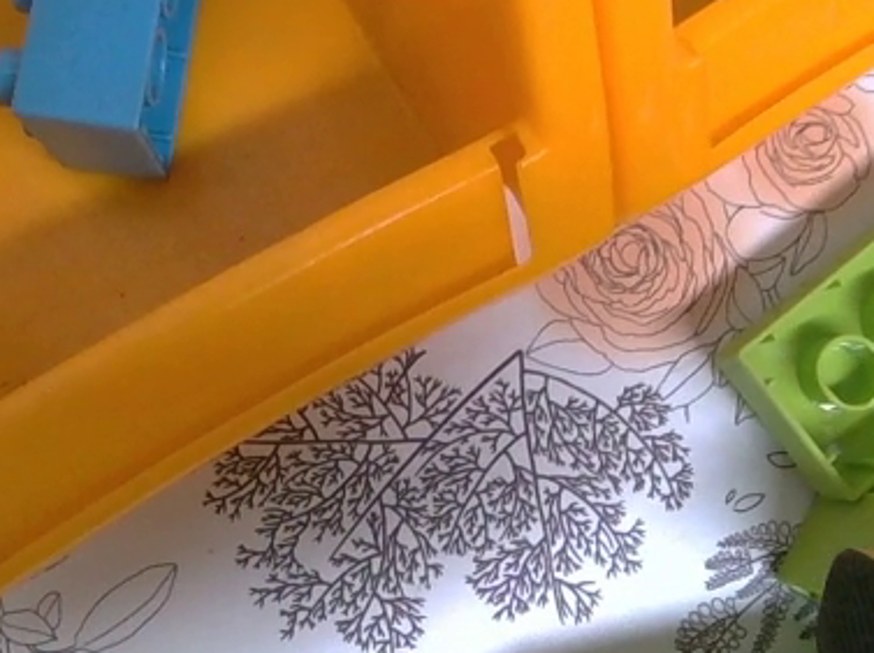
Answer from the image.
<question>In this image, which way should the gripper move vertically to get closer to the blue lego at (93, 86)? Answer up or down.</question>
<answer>up</answer>
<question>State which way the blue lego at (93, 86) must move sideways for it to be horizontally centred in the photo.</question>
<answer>right</answer>
